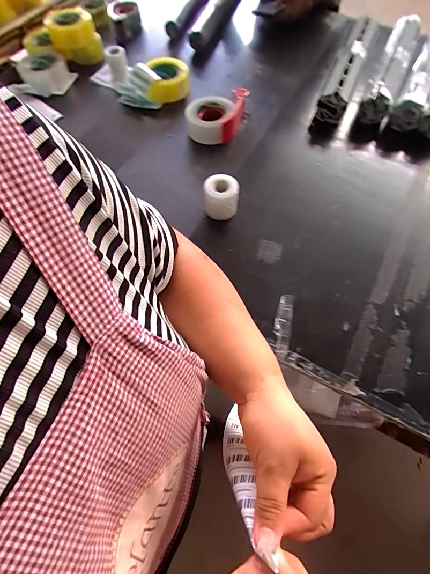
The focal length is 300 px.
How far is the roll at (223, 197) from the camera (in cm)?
61.2
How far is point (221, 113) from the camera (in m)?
0.707
